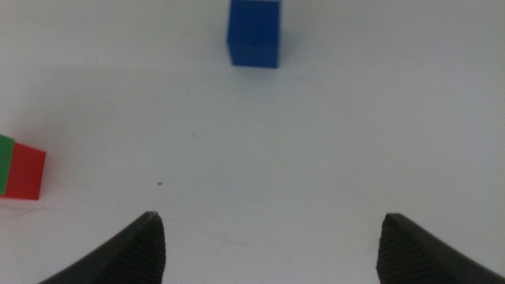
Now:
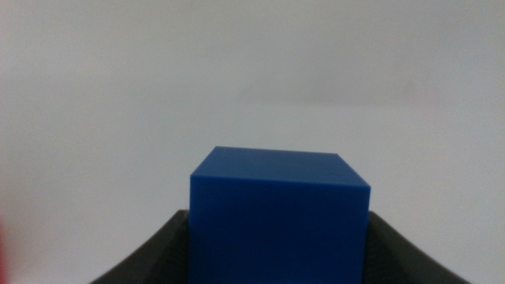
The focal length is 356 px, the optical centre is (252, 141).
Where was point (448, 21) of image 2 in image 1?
[331, 50]
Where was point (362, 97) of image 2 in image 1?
[277, 93]
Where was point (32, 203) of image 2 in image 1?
[53, 149]
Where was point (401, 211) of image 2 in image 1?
[301, 166]
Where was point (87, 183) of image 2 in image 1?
[92, 139]
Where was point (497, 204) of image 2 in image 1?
[366, 163]
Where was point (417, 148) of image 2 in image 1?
[312, 125]
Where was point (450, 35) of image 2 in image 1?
[332, 58]
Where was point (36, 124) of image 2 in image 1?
[66, 100]
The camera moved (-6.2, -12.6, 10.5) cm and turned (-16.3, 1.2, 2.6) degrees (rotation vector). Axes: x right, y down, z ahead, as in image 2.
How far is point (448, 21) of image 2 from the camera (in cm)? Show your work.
In image 1: (331, 50)
Lens distortion: small
Corrected for the turn = (331, 50) rotated by (16.3, -1.2, -2.6) degrees = (325, -73)
Disparity in x = 325 - 448 = -123 px
Pixels from centre = 325 - 252 = 73 px
Depth = (focal length · move right - pixels from centre · move ahead) / disparity = (356 · (-6.2) - 73 · 10.5) / (-123) = (-2207.2 - 766.5) / (-123) = -2973.7 / (-123) = 24.2 cm
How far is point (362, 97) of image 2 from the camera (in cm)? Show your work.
In image 1: (277, 93)
Lens distortion: small
Corrected for the turn = (277, 93) rotated by (16.3, -1.2, -2.6) degrees = (266, -18)
Disparity in y = -18 - 97 = -115 px
Pixels from centre = -18 - 141 = -159 px
Depth = (focal length · move down - pixels from centre · move ahead) / disparity = (356 · (-12.6) - (-159) · 10.5) / (-115) = (-4485.6 - (-1669.5)) / (-115) = -2816.1 / (-115) = 24.5 cm
